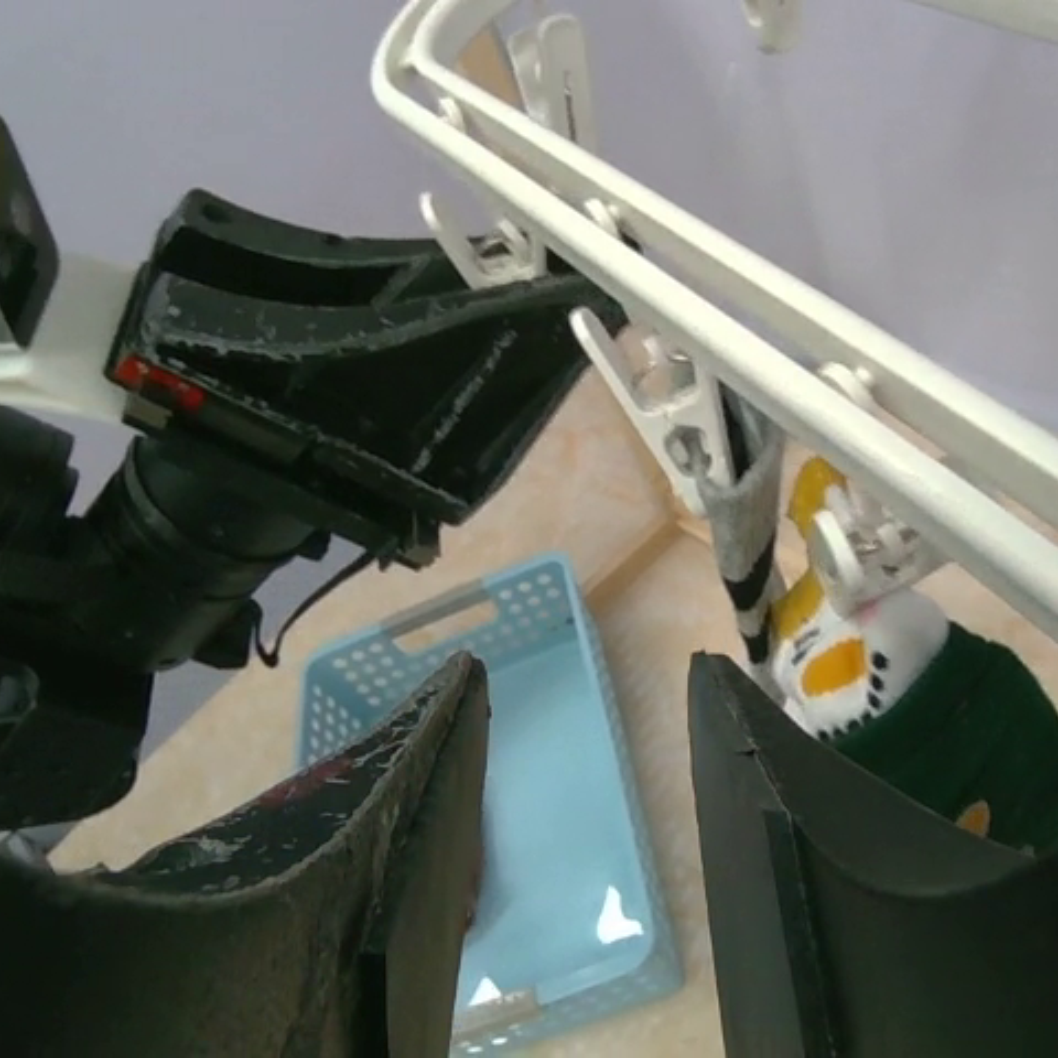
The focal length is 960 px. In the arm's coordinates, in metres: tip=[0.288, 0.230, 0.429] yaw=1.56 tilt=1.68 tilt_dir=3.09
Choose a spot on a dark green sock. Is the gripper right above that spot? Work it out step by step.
Dark green sock: pixel (970, 743)
Where the gripper would land: below the image
Gap right in the image ≈ 0.062 m
Gap up in the image ≈ 0.038 m
Image right, in the arm's axes = (cos(yaw), sin(yaw)) = (cos(1.56), sin(1.56)) = (0.011, 1.000)
Image up, in the arm's axes = (-sin(yaw), cos(yaw)) = (-1.000, 0.011)
Move = gap right · image right + gap up · image up = 0.062 · (0.011, 1.000) + 0.038 · (-1.000, 0.011) = (-0.037, 0.062) m
New position = tip + move = (0.288, 0.230) + (-0.037, 0.062) = (0.251, 0.292) m
Length of the move = √((-0.037)² + 0.062²) = 0.072 m
Lined up (within 0.02 m)? 0.072 ≥ 0.02, so no
